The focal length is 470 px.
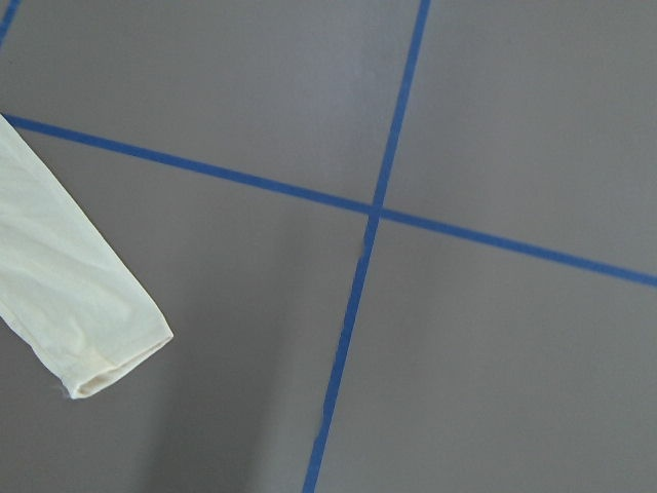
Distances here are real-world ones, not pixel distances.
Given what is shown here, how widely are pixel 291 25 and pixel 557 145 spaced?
0.29m

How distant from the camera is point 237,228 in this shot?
43.4 centimetres

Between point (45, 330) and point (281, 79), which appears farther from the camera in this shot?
point (281, 79)

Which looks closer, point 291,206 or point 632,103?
point 291,206

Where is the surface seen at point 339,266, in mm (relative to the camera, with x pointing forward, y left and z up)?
(429, -9, -20)

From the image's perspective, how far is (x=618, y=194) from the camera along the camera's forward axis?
1.473 feet

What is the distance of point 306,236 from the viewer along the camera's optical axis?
434 millimetres

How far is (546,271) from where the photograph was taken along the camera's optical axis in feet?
1.42

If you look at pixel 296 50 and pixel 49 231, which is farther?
pixel 296 50

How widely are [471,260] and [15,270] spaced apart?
409 millimetres

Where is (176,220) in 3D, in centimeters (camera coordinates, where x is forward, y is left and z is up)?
(43.5, 14.1, 2.3)

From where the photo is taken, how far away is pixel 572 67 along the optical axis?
0.47m

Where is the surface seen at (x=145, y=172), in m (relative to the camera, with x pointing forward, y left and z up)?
(0.443, 0.172, 0.068)

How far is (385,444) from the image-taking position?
1.316 feet

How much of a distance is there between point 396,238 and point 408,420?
0.521 ft

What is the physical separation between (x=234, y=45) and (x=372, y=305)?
0.29m

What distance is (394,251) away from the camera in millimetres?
433

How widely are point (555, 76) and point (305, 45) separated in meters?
0.25

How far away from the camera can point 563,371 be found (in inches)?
16.38

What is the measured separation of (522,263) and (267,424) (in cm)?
26.8

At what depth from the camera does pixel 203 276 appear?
1.396ft
